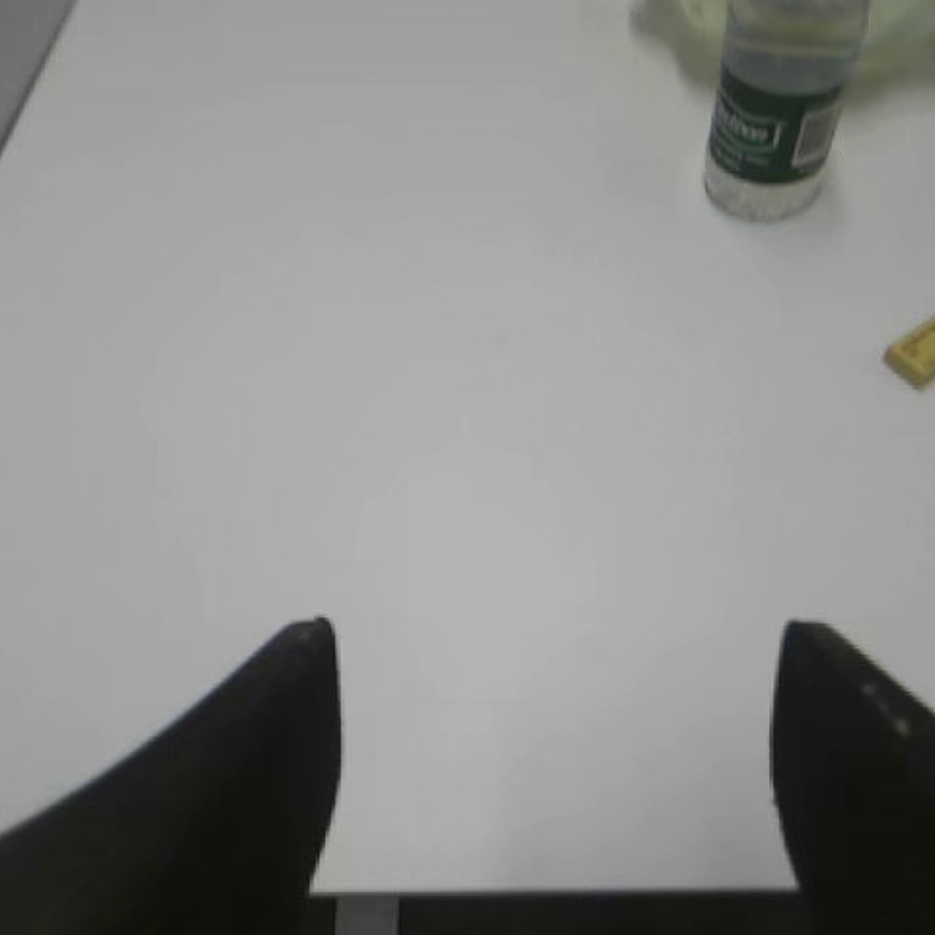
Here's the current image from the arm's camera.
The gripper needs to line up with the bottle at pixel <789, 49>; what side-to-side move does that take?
right by 10.2 cm
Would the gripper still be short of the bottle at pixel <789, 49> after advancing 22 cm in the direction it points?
yes
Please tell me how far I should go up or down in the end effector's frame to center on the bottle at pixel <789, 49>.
up by 7.8 cm
